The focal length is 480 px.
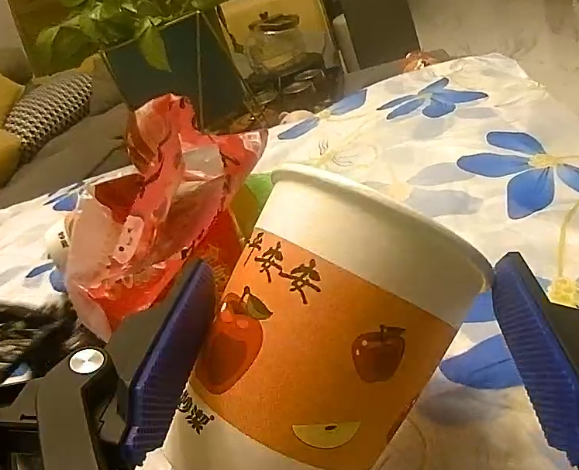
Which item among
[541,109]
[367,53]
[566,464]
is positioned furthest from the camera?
[367,53]

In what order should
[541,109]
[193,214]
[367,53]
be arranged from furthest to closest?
1. [367,53]
2. [541,109]
3. [193,214]

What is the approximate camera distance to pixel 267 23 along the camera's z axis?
0.92 m

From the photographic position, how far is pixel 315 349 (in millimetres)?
95

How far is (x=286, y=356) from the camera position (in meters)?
0.10

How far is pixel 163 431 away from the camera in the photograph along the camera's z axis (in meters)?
0.08

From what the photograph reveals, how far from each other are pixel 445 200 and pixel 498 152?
0.180 feet

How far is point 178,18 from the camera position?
0.54 meters

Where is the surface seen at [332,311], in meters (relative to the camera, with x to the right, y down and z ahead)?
(0.008, 0.015, 0.095)

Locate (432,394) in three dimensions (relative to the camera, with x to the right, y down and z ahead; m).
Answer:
(0.048, 0.058, 0.158)

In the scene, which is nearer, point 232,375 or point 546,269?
point 232,375

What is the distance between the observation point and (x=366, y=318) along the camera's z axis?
94mm

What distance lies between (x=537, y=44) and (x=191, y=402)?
247.4 cm

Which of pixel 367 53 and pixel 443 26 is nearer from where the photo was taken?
pixel 367 53

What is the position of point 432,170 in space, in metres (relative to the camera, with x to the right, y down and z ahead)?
(0.085, -0.037, 0.275)

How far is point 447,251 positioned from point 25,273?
1.348 feet

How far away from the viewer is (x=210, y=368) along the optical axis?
10.4 centimetres

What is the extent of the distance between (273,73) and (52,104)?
1.33 m

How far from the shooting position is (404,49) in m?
1.96

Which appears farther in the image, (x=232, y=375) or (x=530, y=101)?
(x=530, y=101)

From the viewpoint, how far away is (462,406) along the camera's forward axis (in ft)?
0.49

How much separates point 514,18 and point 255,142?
118.32 inches
